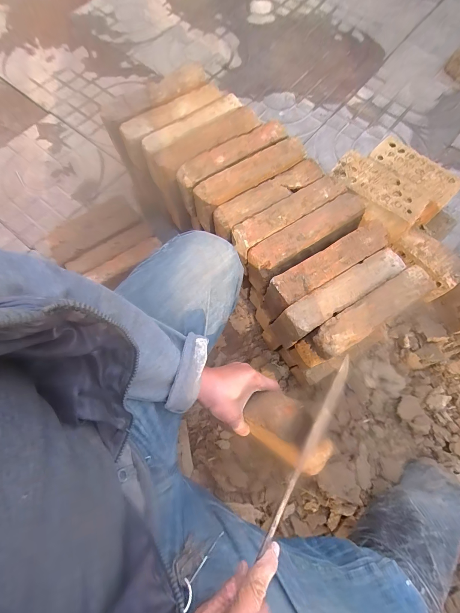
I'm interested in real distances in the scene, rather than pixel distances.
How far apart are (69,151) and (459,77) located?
1.57m

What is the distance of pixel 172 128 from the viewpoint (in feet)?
2.03

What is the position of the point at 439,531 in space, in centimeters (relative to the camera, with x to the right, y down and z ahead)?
(36.9, 39.5, 51.5)

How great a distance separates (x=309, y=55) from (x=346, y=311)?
4.433 ft

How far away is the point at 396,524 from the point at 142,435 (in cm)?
46.7

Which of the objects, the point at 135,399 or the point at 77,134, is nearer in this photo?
the point at 135,399

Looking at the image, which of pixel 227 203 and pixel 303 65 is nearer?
pixel 227 203

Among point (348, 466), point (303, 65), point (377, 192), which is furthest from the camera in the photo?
point (303, 65)

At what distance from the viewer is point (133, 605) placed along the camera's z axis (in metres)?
0.19

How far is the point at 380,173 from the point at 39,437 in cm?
86.6

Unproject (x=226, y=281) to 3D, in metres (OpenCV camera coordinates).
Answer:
(-0.005, -0.039, 0.449)

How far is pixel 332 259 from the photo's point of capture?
1.638 ft

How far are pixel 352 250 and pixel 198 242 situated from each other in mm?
268

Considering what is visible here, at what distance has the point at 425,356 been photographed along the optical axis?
74.6 centimetres

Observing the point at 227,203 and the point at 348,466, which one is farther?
the point at 348,466

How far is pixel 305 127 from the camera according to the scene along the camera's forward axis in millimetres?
1120

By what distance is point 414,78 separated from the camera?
1.20 meters

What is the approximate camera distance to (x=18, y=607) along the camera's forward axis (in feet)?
0.48

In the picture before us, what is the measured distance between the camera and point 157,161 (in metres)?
0.58

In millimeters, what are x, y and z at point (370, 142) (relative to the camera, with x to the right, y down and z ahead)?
(528, -615, 1101)

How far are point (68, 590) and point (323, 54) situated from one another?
175.7cm

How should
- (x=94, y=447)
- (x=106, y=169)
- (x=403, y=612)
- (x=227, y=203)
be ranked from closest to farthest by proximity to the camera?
(x=94, y=447) < (x=403, y=612) < (x=227, y=203) < (x=106, y=169)

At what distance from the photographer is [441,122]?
1132 millimetres
